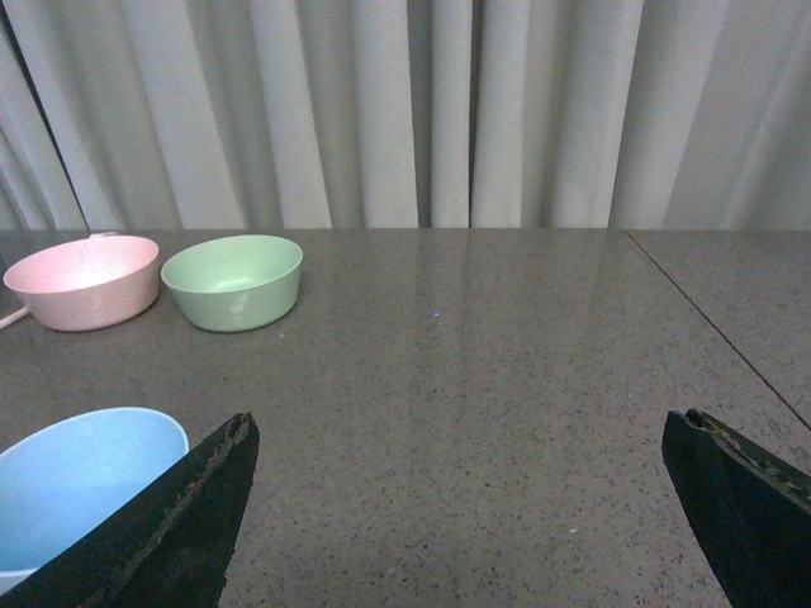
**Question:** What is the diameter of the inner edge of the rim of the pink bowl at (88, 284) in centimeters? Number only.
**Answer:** 11.0

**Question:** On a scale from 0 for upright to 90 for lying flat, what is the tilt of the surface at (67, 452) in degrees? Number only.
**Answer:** 7

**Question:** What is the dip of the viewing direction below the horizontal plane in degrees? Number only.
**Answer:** 29

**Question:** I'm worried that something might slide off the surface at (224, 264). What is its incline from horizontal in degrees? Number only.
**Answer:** 71

